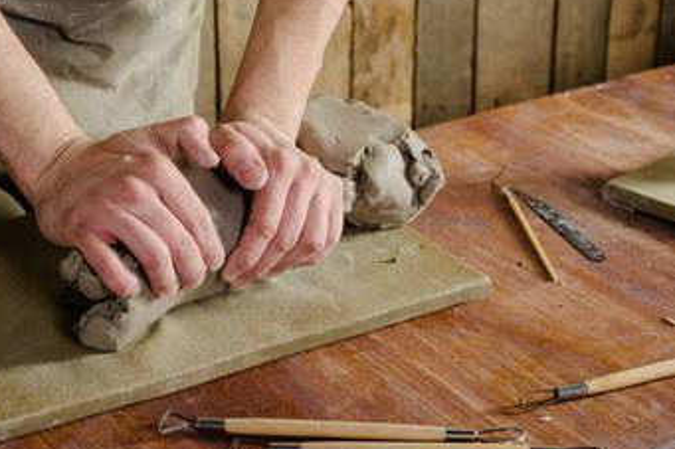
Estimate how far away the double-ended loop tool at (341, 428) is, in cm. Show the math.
Edge pixels: (158, 421), (524, 437)
Physical size across the view ≈ 20.6 cm
Apparent size = √((524 - 158)² + (437 - 421)²) = 366 px
Focal length ≈ 1790 px
Depth = focal length × physical size / apparent size = 1790 × 20.6 / 366 = 100.7 cm
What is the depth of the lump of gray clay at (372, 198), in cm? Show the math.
Edge pixels: (68, 287), (416, 135)
Physical size across the view ≈ 25.3 cm
Apparent size = √((416 - 68)² + (287 - 135)²) = 380 px
Depth = focal length × physical size / apparent size = 1790 × 25.3 / 380 = 119.2 cm
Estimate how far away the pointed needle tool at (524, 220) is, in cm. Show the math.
Edge pixels: (498, 171), (552, 282)
Physical size across the view ≈ 8.5 cm
Apparent size = √((552 - 498)² + (282 - 171)²) = 123 px
Depth = focal length × physical size / apparent size = 1790 × 8.5 / 123 = 123.7 cm
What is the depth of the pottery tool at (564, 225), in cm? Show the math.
Edge pixels: (519, 190), (600, 262)
Physical size across the view ≈ 7.5 cm
Apparent size = √((600 - 519)² + (262 - 190)²) = 108 px
Depth = focal length × physical size / apparent size = 1790 × 7.5 / 108 = 124.3 cm
